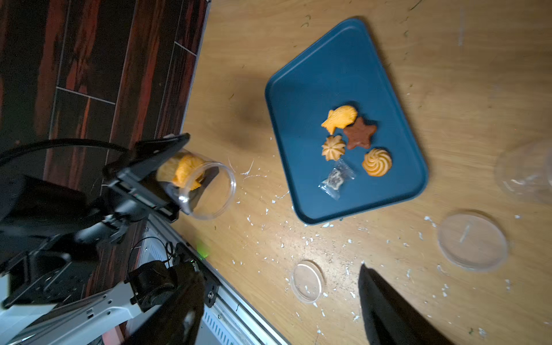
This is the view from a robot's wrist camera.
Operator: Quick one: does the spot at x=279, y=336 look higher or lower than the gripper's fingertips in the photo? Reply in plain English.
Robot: The spot at x=279, y=336 is lower in the photo.
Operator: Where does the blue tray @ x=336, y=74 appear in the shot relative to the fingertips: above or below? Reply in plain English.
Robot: In the shot, the blue tray @ x=336, y=74 is above the fingertips.
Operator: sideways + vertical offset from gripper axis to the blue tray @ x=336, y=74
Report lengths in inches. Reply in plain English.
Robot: To line the gripper up with the blue tray @ x=336, y=74 in its own frame, it should move 4.0 in to the right and 3.0 in up.
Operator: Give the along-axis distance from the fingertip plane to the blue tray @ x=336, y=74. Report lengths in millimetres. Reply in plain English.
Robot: Along the gripper's pointing direction, the blue tray @ x=336, y=74 lies ahead of the fingertips by 329 mm.
